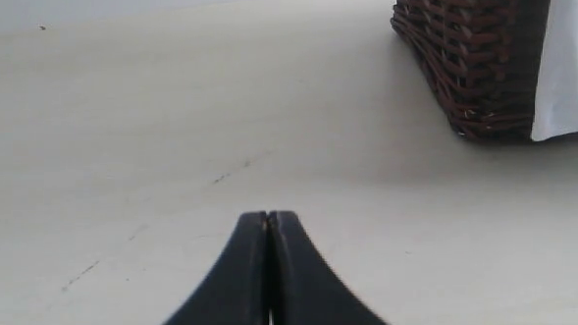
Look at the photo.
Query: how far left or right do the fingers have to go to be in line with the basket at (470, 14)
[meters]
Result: 0.147 right
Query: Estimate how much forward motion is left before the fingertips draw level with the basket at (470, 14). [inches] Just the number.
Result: 9.9
